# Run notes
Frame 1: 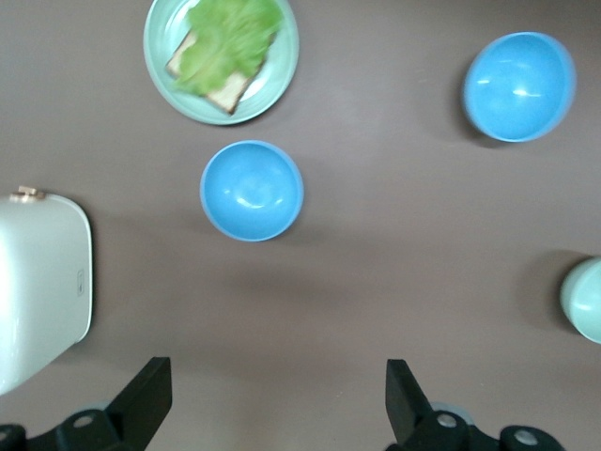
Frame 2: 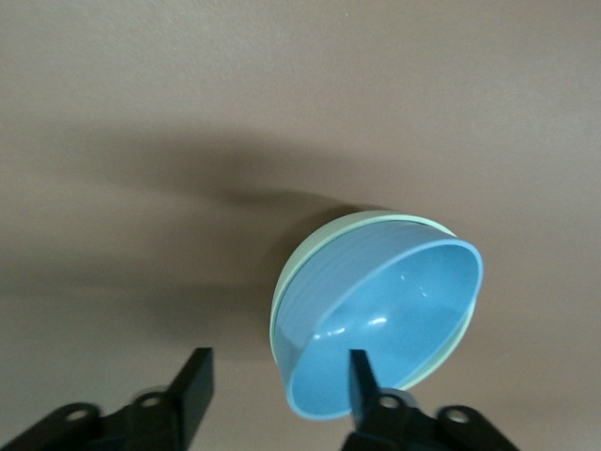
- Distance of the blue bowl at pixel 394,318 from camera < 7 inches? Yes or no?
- no
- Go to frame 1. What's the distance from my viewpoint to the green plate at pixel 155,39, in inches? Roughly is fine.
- about 19 inches
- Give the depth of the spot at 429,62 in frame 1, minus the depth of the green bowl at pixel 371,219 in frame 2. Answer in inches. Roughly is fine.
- 12 inches
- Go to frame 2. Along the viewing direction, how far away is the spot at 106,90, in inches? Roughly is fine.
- about 8 inches
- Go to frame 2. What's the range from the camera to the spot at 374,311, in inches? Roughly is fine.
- about 10 inches
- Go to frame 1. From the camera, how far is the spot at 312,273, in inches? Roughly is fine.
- about 22 inches
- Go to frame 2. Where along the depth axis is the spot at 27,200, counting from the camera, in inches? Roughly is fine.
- about 8 inches
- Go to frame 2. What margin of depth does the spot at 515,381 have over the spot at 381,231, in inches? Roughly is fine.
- about 7 inches
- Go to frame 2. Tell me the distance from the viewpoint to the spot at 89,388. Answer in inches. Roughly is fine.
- about 10 inches
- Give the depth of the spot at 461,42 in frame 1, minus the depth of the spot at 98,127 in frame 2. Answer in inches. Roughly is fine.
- 12 inches
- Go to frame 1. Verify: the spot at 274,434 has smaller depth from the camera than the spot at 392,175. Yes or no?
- no
